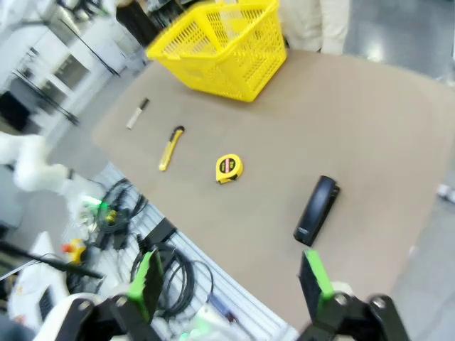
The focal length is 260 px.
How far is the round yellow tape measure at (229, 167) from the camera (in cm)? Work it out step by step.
Actual span ≈ 6.1 cm
Edge pixels: (229, 154), (229, 181)
Span in pixels = 181 − 154 = 27 px
Distance from the camera = focal length × actual span ÷ span in pixels = 260 × 6.1 ÷ 27 = 58.7 cm
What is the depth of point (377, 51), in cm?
167.0
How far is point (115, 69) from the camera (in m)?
3.951
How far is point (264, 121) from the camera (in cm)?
59.4
